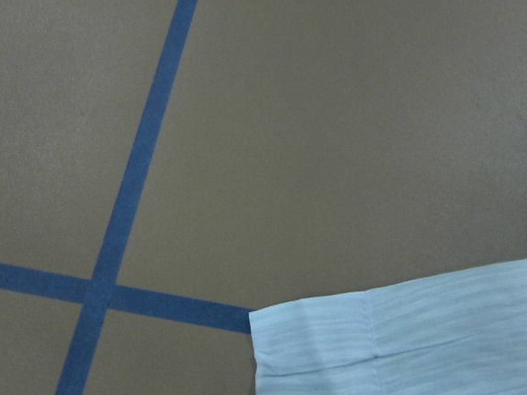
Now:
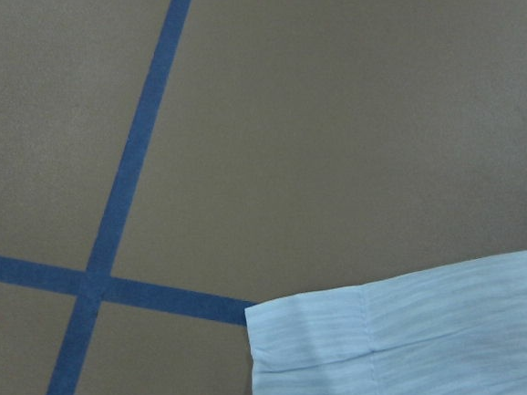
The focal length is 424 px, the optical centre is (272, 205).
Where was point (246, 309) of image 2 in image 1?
[250, 314]
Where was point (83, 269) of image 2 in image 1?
[89, 277]
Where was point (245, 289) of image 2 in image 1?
[250, 297]
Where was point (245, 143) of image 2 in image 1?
[249, 151]
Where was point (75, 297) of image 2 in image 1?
[81, 305]
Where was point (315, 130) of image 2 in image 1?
[318, 139]
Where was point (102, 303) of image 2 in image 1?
[108, 311]
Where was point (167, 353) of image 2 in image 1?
[172, 361]
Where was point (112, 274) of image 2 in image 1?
[118, 282]
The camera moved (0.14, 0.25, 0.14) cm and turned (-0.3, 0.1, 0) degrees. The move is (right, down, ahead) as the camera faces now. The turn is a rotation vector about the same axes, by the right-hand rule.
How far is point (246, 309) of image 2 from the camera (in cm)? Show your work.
In image 1: (250, 314)
Lens distortion: small
Corrected for the turn = (250, 314) rotated by (0.3, -0.1, 0) degrees = (249, 312)
Shift in x = 249 - 246 = 3 px, too small to triangulate
Estimated depth ≈ 16.8 cm
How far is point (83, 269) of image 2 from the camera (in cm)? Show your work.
In image 1: (89, 277)
Lens distortion: small
Corrected for the turn = (89, 277) rotated by (0.3, -0.1, 0) degrees = (88, 275)
Shift in y = 275 - 269 = 6 px, too small to triangulate
Estimated depth ≈ 16.9 cm
